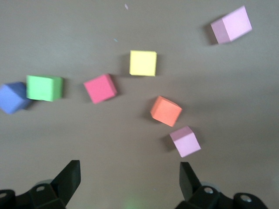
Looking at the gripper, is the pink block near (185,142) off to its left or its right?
right
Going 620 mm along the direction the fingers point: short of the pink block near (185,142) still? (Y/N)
N
